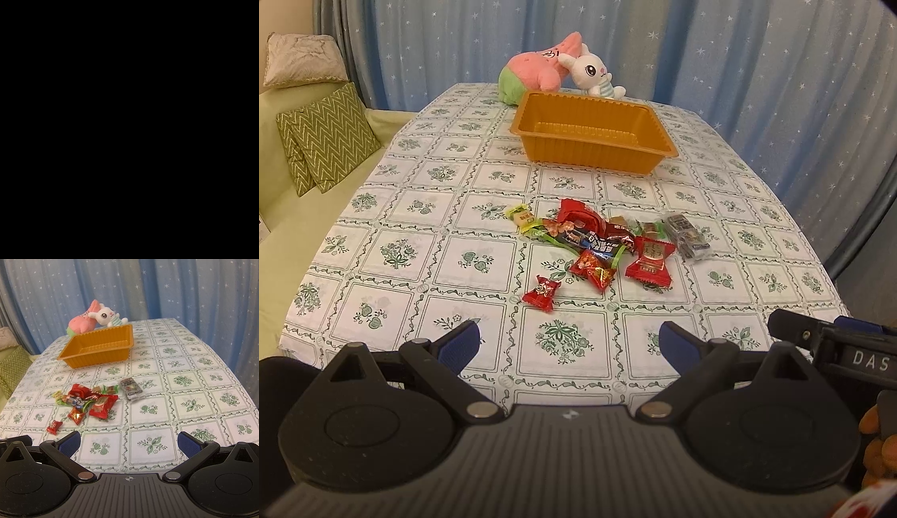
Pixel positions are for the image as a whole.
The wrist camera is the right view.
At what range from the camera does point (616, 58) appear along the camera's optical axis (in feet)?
2.753

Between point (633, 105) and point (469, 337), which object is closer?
point (469, 337)

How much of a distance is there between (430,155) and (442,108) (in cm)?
24.8

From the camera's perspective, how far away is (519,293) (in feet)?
0.999

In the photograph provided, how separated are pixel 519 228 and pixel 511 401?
0.209 meters

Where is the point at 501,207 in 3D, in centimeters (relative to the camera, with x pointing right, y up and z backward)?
(-9.3, 6.1, -39.5)

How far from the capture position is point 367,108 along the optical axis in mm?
1029

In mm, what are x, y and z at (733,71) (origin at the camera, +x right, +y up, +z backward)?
(566, 626, -777)

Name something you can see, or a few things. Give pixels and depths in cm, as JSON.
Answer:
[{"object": "table", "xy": [391, 255], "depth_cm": 31.2}, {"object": "pink plush", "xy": [538, 72], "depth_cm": 58.2}, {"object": "white bunny", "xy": [594, 76], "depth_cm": 62.7}, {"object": "orange tray", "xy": [594, 154], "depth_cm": 46.4}, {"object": "small red candy", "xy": [541, 293], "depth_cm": 29.1}]

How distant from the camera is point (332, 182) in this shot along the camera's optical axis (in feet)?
2.908

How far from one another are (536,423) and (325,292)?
0.344 meters

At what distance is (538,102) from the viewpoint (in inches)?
22.10

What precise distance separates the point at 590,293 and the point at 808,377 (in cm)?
26.2

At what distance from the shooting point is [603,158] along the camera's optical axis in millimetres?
471

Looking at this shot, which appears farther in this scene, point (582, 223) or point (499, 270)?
point (582, 223)

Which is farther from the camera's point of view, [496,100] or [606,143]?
[496,100]

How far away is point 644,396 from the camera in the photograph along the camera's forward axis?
24.1cm

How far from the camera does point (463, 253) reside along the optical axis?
331 millimetres
